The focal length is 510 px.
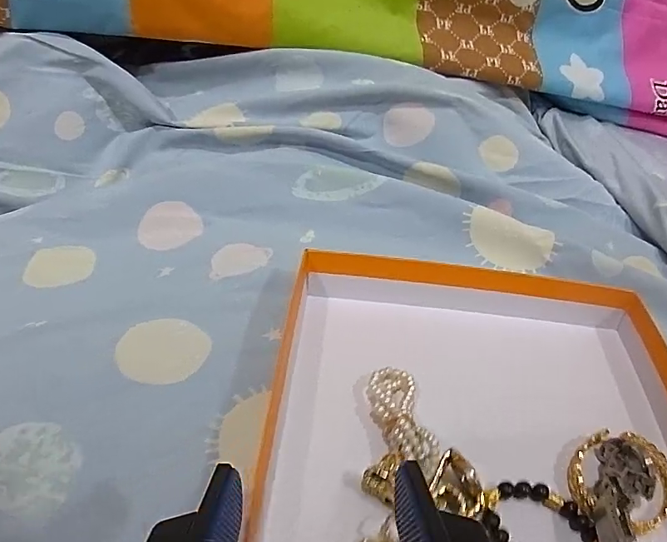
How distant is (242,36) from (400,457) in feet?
1.325

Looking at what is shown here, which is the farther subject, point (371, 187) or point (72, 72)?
point (72, 72)

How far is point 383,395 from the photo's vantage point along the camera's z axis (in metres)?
0.229

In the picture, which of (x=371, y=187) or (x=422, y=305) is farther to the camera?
(x=371, y=187)

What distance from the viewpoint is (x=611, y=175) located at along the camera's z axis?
0.449 meters

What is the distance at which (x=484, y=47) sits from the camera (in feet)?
1.630

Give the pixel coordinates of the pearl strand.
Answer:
(395, 404)

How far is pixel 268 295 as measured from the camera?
0.954 feet

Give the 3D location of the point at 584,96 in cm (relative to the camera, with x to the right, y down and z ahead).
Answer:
(29.3, -21.4, 52.9)

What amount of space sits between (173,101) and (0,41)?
0.202 metres

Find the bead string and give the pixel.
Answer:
[532,492]

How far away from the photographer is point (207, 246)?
0.326 meters

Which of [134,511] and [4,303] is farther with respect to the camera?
[4,303]

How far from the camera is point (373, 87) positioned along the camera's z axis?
43.8 centimetres

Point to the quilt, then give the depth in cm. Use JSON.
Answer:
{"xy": [50, 384], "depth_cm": 22.3}

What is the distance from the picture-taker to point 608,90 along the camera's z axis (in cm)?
52.8

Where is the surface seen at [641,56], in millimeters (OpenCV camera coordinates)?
(393, -290, 532)

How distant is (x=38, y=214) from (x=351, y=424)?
0.968 feet

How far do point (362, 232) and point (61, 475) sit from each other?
0.235 metres

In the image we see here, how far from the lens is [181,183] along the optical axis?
0.371 metres
